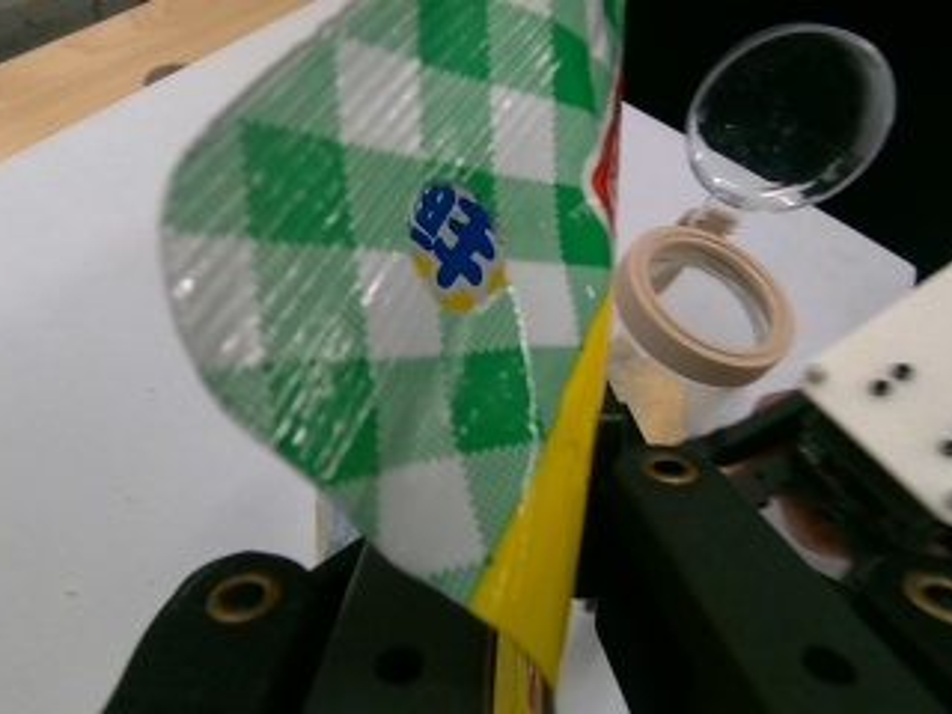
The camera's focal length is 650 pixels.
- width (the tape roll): 2.9 inches
